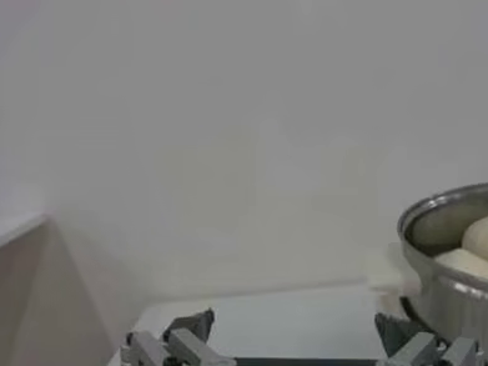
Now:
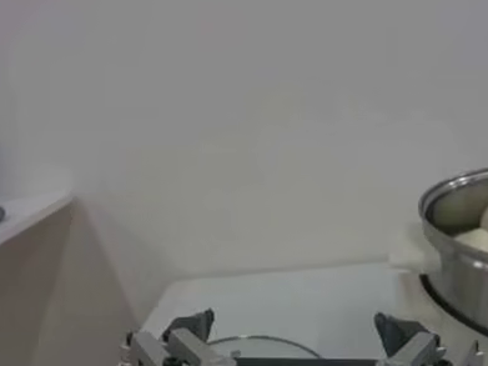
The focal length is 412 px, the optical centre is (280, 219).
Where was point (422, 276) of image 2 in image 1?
[402, 299]
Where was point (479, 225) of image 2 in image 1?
[460, 245]
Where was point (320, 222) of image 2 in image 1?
[301, 242]
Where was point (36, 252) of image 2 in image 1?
[7, 275]
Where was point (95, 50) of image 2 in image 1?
[71, 67]
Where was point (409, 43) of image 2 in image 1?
[389, 62]
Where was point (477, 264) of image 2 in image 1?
[458, 285]
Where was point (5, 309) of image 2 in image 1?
out of view
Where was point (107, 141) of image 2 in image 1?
[83, 159]
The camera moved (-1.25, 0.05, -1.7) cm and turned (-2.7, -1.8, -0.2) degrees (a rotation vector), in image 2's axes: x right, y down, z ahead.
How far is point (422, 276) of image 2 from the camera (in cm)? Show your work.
Match in image 1: (402, 299)
Lens distortion: small
Without the rotation = (402, 299) rotated by (2.7, 1.8, 0.2) degrees = (415, 280)
Disparity in x = 415 - 422 = -7 px, too small to triangulate
Depth ~ 42.2 cm
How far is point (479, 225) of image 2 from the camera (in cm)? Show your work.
Match in image 1: (460, 245)
Lens distortion: small
Without the rotation = (460, 245) rotated by (2.7, 1.8, 0.2) degrees = (475, 226)
Disparity in x = 475 - 479 = -4 px, too small to triangulate
Depth ~ 49.2 cm
